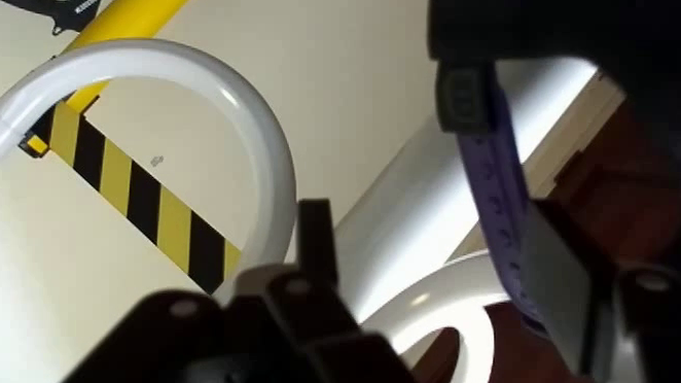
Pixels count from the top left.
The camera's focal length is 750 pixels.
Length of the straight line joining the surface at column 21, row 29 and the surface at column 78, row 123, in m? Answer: 0.68 meters.
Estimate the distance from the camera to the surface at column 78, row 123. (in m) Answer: 0.82 meters.
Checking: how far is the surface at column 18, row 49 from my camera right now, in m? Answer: 1.39 meters.
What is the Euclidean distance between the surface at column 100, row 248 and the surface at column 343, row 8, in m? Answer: 0.73 meters.
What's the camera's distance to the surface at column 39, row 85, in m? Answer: 0.28 meters.
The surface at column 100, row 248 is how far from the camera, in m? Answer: 1.49 meters.
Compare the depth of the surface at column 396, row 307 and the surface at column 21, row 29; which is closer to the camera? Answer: The surface at column 396, row 307.
